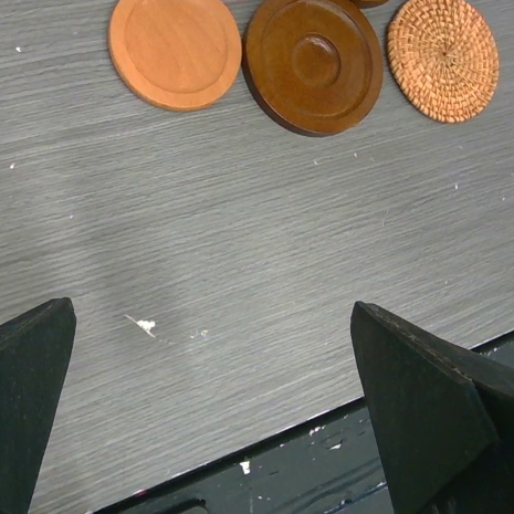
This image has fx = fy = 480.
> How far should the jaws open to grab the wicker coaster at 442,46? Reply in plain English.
The estimated width of the wicker coaster at 442,46 is 0.107 m.
